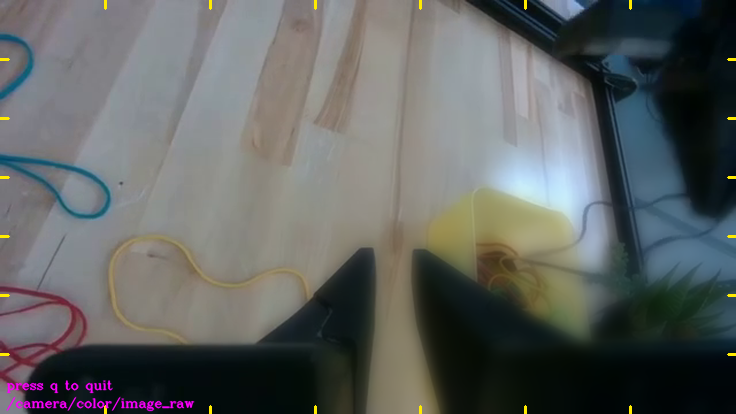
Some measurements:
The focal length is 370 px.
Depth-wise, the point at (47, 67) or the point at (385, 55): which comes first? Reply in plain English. The point at (47, 67) is closest.
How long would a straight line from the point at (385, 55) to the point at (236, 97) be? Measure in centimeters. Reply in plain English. Straight line: 17.4 cm.
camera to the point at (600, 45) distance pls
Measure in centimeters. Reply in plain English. Roughly 16.7 cm.
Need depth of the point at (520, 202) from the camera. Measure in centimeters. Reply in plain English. 32.7 cm.
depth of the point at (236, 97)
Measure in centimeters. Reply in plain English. I'd say 30.0 cm.
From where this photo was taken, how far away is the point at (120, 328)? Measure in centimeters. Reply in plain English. Close to 21.7 cm.
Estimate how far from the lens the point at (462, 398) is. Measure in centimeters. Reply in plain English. The point at (462, 398) sits about 7.2 cm away.
